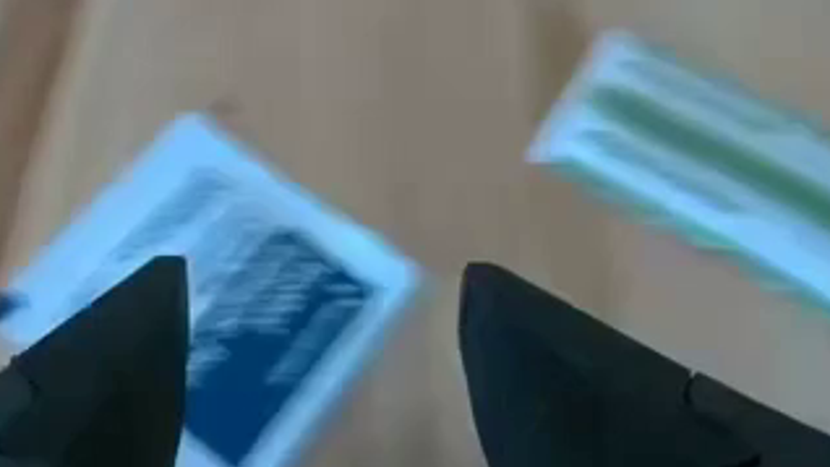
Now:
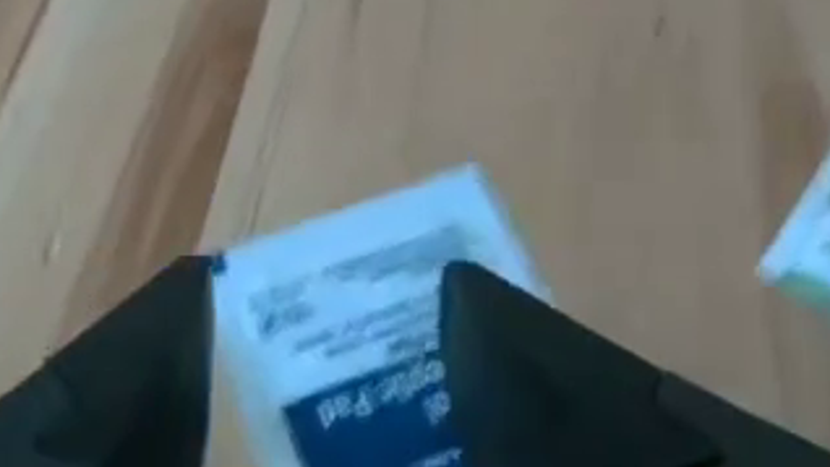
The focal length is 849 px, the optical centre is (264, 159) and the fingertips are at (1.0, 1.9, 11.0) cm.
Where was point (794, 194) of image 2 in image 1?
[553, 93]
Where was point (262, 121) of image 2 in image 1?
[92, 46]
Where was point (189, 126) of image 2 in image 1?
[22, 51]
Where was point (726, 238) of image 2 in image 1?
[501, 132]
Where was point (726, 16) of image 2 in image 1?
out of view
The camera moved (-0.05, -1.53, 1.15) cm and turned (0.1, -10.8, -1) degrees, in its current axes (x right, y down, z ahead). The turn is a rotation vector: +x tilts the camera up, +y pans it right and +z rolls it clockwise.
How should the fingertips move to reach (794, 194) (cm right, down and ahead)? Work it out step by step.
Same point in image 1: (553, 93)
Lens distortion: small
Without the rotation = (553, 93) rotated by (-0.1, 10.8, 1) degrees = (747, 96)
Parallax in y = 96 - 194 = -98 px
Pixels from centre = 96 - 159 = -63 px
Depth = (focal length · move down - pixels from centre · move ahead) / parallax = (849 · (-1.53) - (-63) · 1.15) / (-98) = (-1298.97 - (-72.45)) / (-98) = -1226.52 / (-98) = 12.5 cm
Right of the camera = (x - centre x) · depth / focal length = (794 - 264) · 12.5 / 849 = 7.8 cm
Down from the camera = (y - centre y) · depth / focal length = (194 - 159) · 12.5 / 849 = 0.5 cm
Offset = (right, down, depth) - fingertips = (7.8, 0.5, 12.5) - (1.0, 1.9, 11.0) = (6.8, -1.4, 1.5) cm
Between the fingers? no
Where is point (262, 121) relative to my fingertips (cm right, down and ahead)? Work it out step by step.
Same point in image 1: (92, 46)
Lens distortion: small
Without the rotation = (92, 46) rotated by (-0.1, 10.8, 1) degrees = (256, 48)
Parallax in y = 48 - 121 = -73 px
Pixels from centre = 48 - 159 = -111 px
Depth = (focal length · move down - pixels from centre · move ahead) / parallax = (849 · (-1.53) - (-111) · 1.15) / (-73) = (-1298.97 - (-127.65)) / (-73) = -1171.32 / (-73) = 16.0 cm
Right of the camera = (x - centre x) · depth / focal length = (262 - 264) · 16.0 / 849 = 0.0 cm
Down from the camera = (y - centre y) · depth / focal length = (121 - 159) · 16.0 / 849 = -0.7 cm
Offset = (right, down, depth) - fingertips = (0.0, -0.7, 16.0) - (1.0, 1.9, 11.0) = (-1.0, -2.6, 5.0) cm
Between the fingers? no
